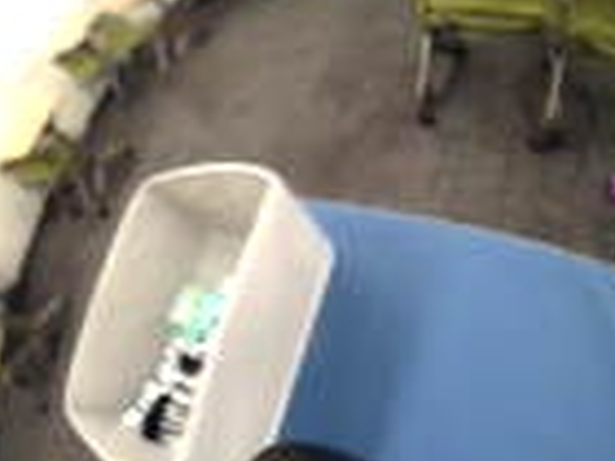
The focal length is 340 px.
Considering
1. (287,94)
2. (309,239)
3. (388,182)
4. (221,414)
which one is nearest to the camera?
(221,414)

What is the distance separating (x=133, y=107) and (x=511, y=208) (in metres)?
2.972

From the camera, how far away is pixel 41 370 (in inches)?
73.28

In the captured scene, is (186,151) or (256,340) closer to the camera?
(256,340)

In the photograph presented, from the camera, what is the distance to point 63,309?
6.548 feet

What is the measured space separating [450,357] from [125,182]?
249.2 centimetres

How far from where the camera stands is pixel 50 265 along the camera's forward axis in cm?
229.9

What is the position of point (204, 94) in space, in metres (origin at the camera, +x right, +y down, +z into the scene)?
(-0.716, -1.026, 2.398)

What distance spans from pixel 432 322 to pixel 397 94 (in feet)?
5.128

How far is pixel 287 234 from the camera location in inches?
14.46

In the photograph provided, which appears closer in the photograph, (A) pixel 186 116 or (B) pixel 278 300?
(B) pixel 278 300

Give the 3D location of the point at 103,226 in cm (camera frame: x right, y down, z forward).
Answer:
(-143.3, -8.4, 217.1)

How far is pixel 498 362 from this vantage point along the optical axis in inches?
13.77

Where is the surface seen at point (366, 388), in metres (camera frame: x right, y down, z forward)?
(0.078, 0.190, 0.389)

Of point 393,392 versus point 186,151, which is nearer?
point 393,392

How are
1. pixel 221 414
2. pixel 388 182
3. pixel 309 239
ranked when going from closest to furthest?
pixel 221 414 < pixel 309 239 < pixel 388 182

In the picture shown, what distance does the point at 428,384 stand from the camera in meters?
0.367

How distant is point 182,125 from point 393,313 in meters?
2.304

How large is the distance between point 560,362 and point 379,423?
8.82 inches

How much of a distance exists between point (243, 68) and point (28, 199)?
210.1 cm

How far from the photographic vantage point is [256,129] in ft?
6.455

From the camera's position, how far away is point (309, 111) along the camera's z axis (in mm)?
1871

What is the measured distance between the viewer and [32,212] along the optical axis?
240.8cm
